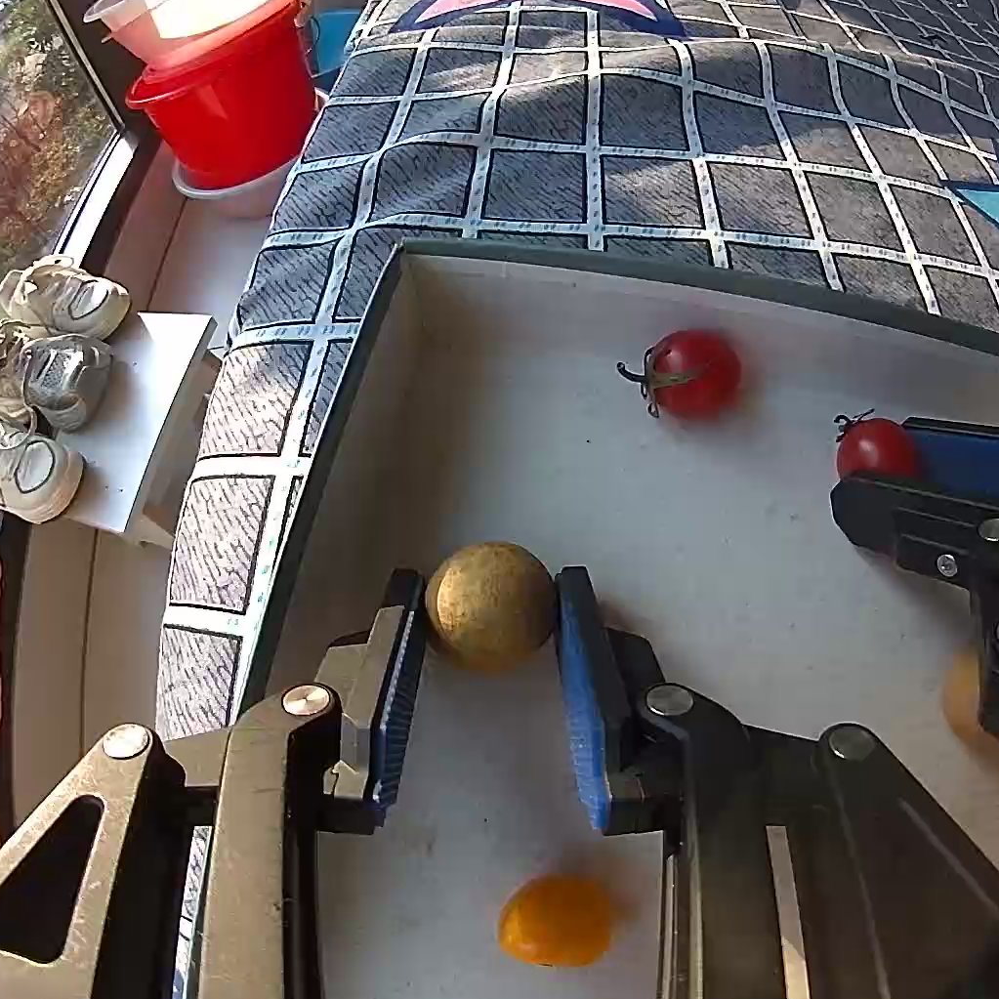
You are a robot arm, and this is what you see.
**Suppose the red bucket near (237,109) gets the label 'smaller item' and the round brown fruit near (492,594) gets 'larger item'. Is that labeling mistaken?**
yes

**Held at the same distance in front of a wrist camera, which would block more of the view, the round brown fruit near (492,594) or the red bucket near (237,109)?**
the red bucket

